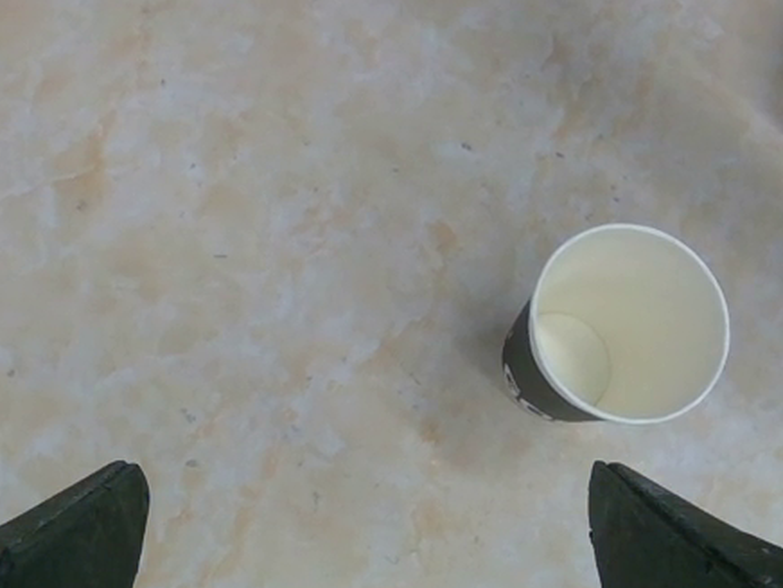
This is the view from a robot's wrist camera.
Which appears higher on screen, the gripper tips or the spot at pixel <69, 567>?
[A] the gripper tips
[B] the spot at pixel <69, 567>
A
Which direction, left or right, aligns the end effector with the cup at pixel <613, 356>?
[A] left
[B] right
B
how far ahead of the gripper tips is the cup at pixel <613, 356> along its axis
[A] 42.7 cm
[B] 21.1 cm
B
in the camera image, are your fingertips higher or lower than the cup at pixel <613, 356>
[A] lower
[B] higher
A
